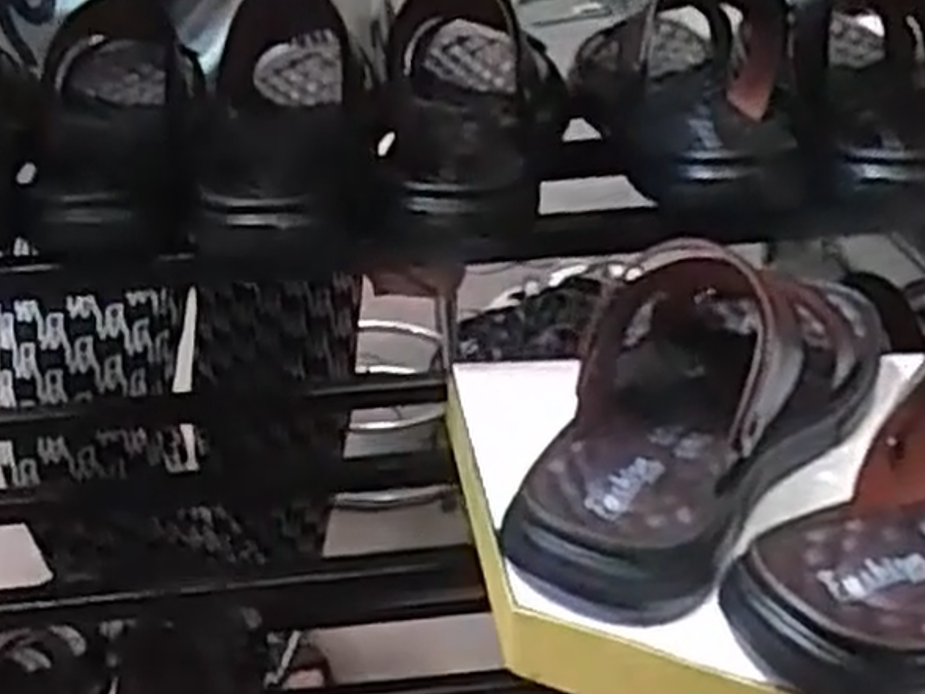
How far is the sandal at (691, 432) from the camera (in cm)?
55.1
